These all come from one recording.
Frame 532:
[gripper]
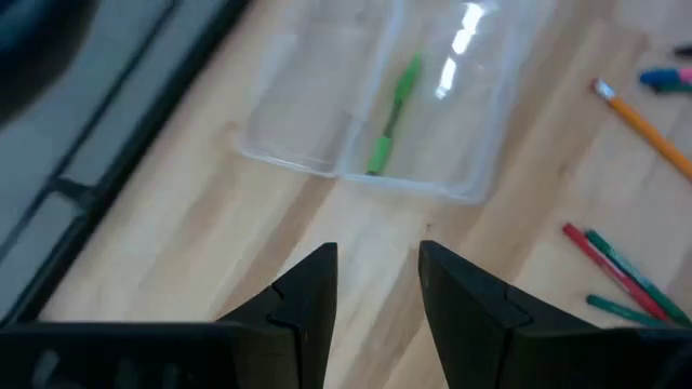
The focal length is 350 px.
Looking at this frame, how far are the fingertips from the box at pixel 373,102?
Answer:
~10.4 inches.
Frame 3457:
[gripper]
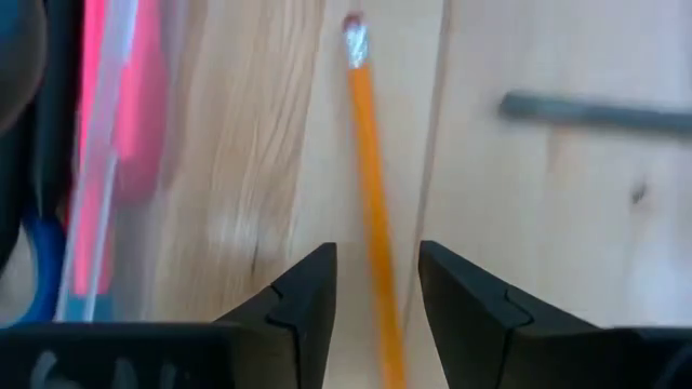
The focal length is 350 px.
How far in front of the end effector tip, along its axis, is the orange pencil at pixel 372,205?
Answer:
~0.7 inches.
